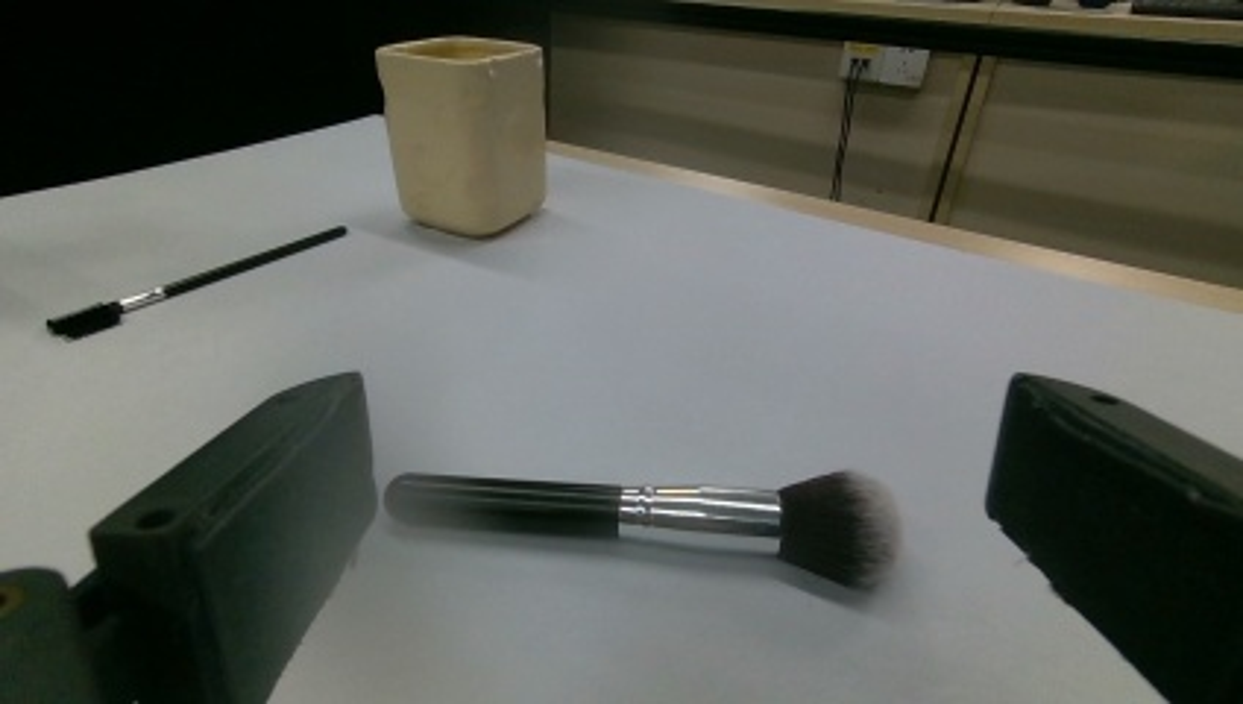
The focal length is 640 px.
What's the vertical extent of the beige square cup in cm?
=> approx. 10.9 cm
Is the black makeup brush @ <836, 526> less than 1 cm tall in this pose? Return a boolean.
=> false
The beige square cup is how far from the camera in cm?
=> approx. 36.6 cm
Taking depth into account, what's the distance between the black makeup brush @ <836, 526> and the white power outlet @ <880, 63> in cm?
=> approx. 138.3 cm
